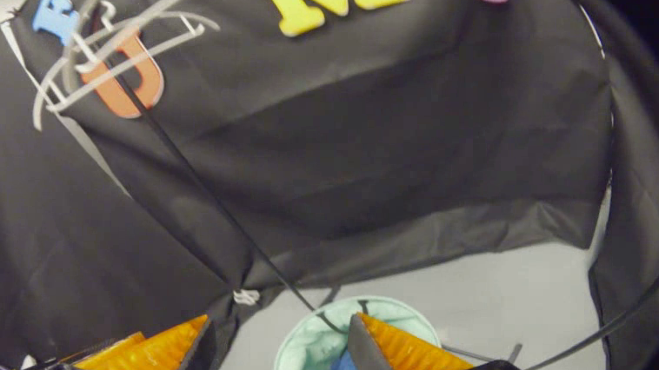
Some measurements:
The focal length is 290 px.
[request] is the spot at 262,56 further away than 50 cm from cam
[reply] no
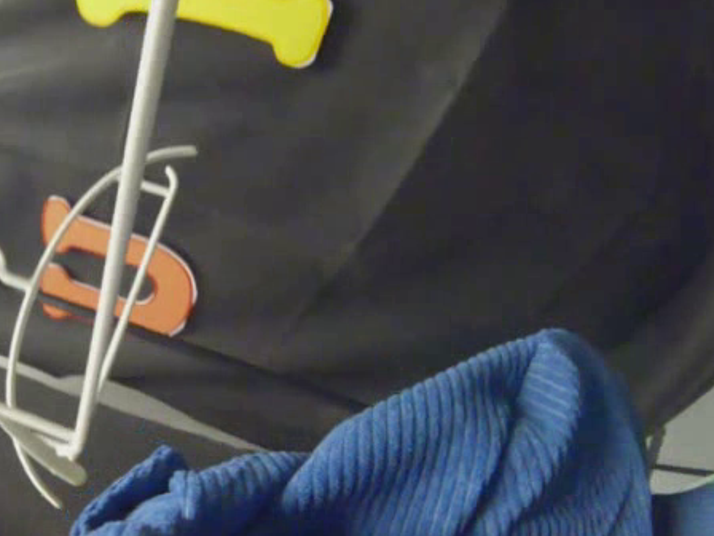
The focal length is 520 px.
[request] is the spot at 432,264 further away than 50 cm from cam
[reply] yes
